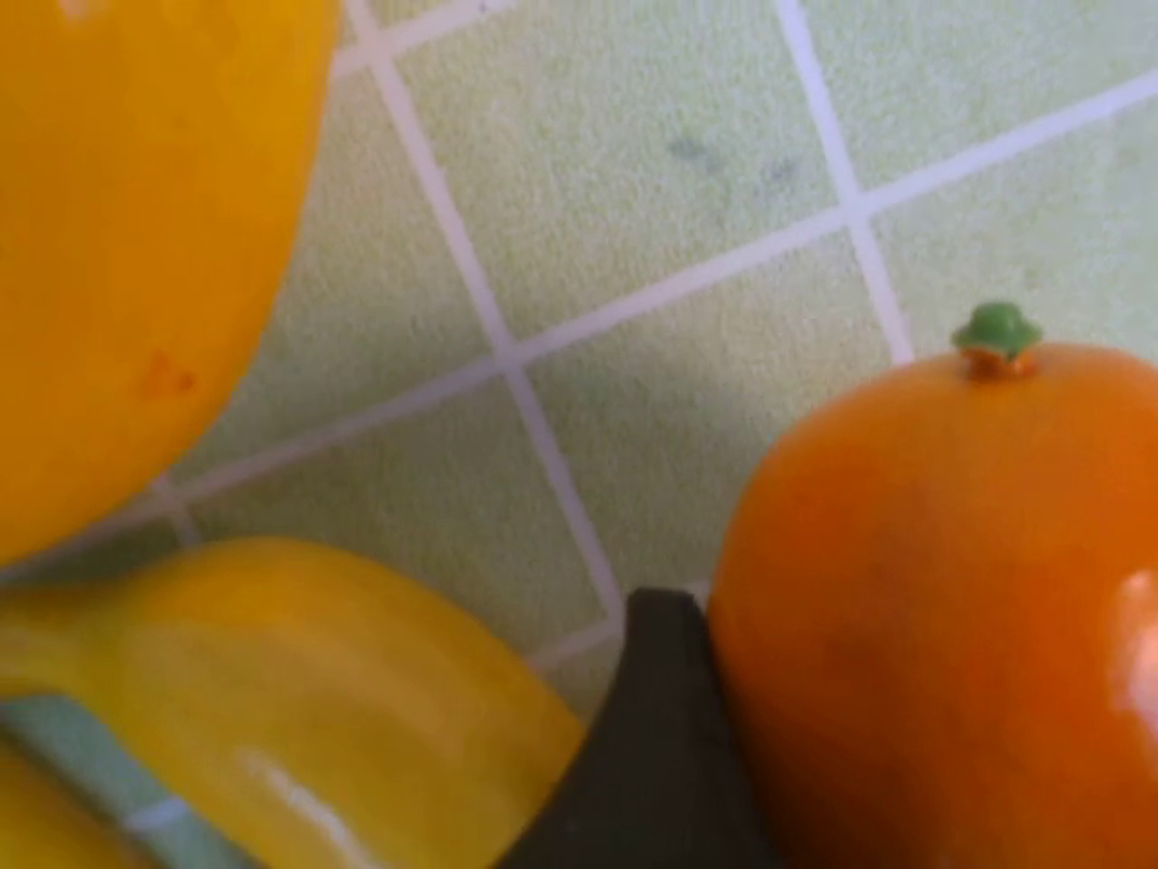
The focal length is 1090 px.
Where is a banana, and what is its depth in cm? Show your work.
Position in the image: (339, 719)
Opposite edges: (199, 811), (361, 558)
Apparent size = √((361 − 199)² + (811 − 558)²) = 300 px
Real size ≈ 3.3 cm
Depth = focal length × real size / apparent size = 1090 × 3.3 / 300 = 12.0 cm
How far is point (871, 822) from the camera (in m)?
0.082
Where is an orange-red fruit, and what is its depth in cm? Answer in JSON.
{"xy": [934, 605], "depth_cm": 8.1}
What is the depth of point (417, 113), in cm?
14.1
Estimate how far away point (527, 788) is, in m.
0.120
